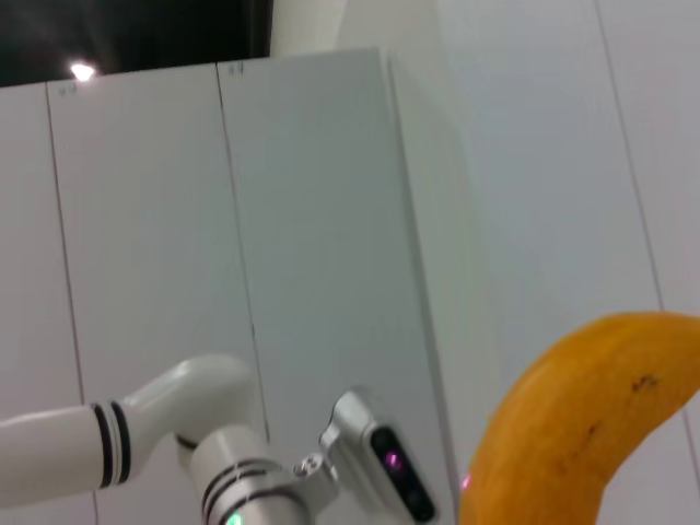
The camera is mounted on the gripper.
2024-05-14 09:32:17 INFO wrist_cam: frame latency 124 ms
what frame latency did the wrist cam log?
124 ms
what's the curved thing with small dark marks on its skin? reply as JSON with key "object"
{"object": "banana"}
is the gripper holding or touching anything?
Can't tell, no gripper fingers visible.
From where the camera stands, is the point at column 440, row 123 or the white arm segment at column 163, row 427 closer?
The white arm segment at column 163, row 427 sits closer.
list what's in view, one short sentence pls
A yellow-orange banana, a white robot arm with a silver camera on it, pale panels behind, and a bright light against a dark area.
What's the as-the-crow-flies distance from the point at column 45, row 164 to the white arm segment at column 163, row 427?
About 1.14 m apart.
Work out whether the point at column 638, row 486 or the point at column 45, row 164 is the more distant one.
Looks like the point at column 45, row 164.
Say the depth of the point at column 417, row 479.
It's roughly 0.41 m from the lens.
